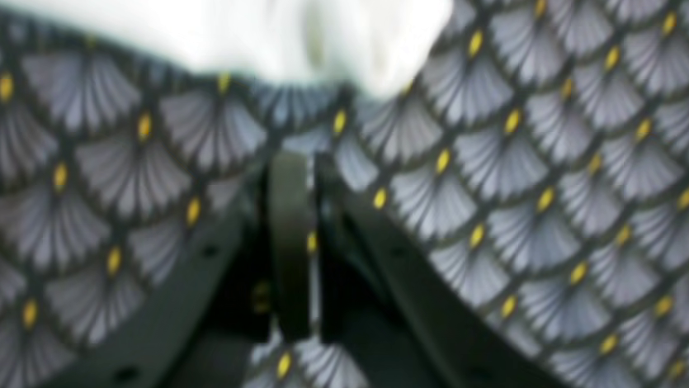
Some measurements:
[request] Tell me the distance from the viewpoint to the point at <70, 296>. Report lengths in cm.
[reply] approx. 12.7 cm
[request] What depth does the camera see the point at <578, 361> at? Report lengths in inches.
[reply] approx. 6.9 in
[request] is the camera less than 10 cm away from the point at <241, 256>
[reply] yes
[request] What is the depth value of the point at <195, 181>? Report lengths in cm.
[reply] approx. 13.8 cm
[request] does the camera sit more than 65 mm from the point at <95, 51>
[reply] yes
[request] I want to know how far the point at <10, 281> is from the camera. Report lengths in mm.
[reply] approx. 122 mm
